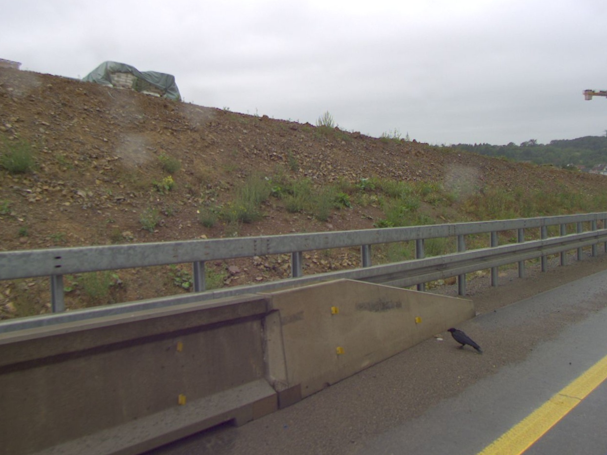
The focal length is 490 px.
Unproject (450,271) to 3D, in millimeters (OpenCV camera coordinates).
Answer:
(2010, 577, 7144)

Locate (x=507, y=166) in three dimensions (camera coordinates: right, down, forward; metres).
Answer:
(12.86, -3.83, 32.81)

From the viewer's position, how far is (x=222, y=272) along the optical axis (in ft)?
27.7

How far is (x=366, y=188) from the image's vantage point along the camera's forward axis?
17.0 m

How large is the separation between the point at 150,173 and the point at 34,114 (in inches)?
121

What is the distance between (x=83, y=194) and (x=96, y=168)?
1.40 meters

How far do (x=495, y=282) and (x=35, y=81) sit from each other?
39.8 ft

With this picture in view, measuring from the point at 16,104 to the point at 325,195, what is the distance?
8.43 metres

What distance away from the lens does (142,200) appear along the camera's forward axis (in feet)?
32.8

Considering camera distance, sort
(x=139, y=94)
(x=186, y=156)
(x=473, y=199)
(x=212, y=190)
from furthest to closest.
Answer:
(x=473, y=199), (x=139, y=94), (x=186, y=156), (x=212, y=190)

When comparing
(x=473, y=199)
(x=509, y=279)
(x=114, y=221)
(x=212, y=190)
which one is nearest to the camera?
(x=114, y=221)

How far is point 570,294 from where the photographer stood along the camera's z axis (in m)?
8.19

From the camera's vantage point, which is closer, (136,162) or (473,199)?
(136,162)

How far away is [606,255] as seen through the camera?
13717 millimetres

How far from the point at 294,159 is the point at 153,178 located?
18.8 ft

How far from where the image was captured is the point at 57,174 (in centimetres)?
923

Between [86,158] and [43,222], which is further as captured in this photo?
[86,158]

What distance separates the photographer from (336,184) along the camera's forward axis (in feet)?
44.3

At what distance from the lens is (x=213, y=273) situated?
7722 mm

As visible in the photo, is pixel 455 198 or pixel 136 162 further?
pixel 455 198

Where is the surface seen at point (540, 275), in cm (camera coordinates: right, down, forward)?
(466, 90, 1044)

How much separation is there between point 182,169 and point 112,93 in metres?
4.13

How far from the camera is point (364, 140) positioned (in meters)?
21.8
